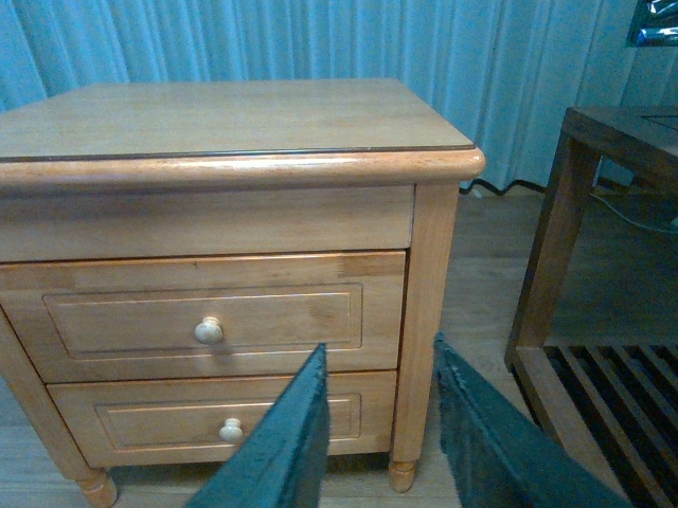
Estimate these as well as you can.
Q: Point to a dark wooden slatted rack.
A: (533, 307)
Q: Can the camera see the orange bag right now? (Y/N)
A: N
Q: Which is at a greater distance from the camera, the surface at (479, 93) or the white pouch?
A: not in view
Q: Distance of the surface at (84, 160) from the lens (centimeters)? Leave out the unit.
A: 32.0
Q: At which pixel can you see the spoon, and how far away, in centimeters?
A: no spoon in this image
